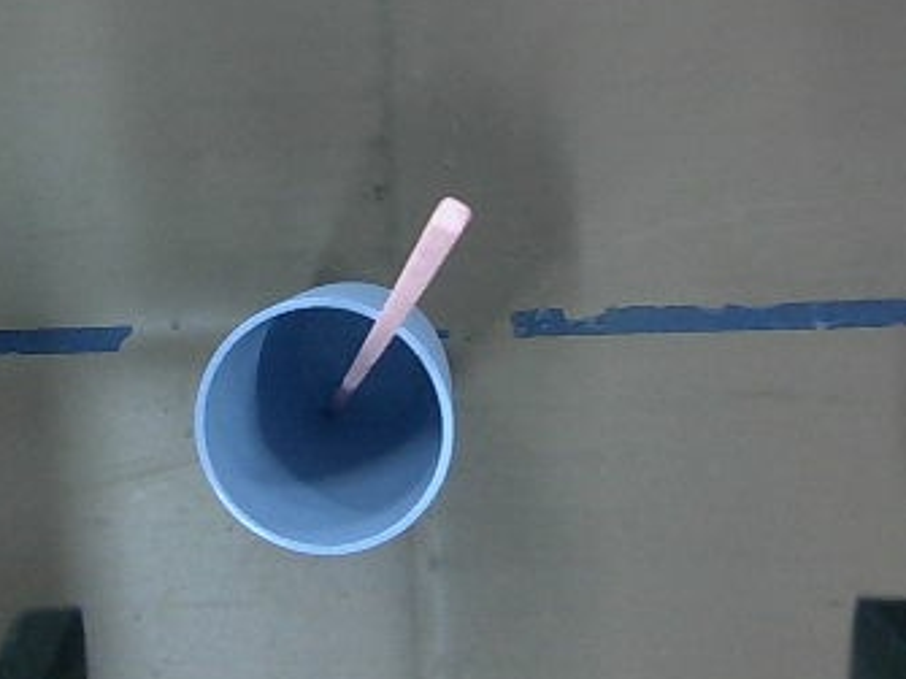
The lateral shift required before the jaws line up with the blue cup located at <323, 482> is 3cm to the left.
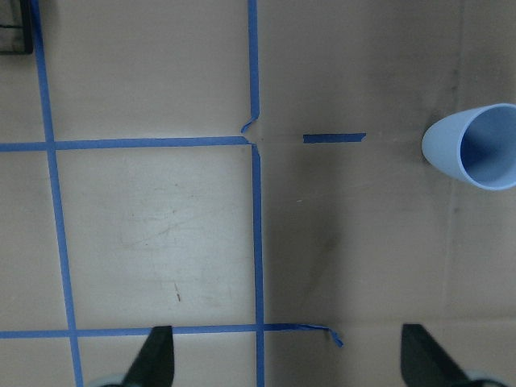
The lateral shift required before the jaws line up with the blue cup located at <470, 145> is 23cm to the right.
